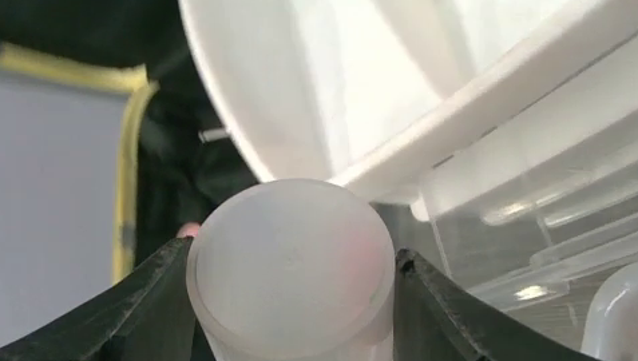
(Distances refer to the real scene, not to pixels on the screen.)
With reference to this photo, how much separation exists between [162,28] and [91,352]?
25.07 inches

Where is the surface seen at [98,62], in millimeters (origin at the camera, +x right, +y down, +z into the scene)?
(-289, -155, 751)

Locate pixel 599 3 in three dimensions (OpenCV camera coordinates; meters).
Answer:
(0.085, -0.054, 0.177)

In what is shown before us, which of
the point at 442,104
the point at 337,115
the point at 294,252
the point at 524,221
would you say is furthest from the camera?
the point at 524,221

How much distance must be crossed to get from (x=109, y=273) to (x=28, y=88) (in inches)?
13.71

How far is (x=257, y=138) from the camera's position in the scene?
28.3 centimetres

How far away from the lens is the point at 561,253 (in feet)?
1.323

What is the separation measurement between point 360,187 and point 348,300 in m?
0.140

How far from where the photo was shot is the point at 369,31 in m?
0.276

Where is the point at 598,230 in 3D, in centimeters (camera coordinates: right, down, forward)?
(18.5, 3.3, 38.4)

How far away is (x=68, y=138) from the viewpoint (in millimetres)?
1011

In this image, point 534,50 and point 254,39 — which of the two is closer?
point 534,50

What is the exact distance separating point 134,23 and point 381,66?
466 mm

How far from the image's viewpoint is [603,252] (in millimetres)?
380

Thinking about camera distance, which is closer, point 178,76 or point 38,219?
point 178,76

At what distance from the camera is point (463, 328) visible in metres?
0.090

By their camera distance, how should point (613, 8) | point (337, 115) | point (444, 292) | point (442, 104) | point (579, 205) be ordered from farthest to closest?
point (579, 205), point (337, 115), point (442, 104), point (613, 8), point (444, 292)

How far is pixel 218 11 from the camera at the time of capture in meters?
0.307

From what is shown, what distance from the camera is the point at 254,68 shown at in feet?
0.997

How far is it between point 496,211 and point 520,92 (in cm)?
13.0

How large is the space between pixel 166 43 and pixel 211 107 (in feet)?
0.391

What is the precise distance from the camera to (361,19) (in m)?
0.280

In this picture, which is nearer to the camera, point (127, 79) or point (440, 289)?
point (440, 289)
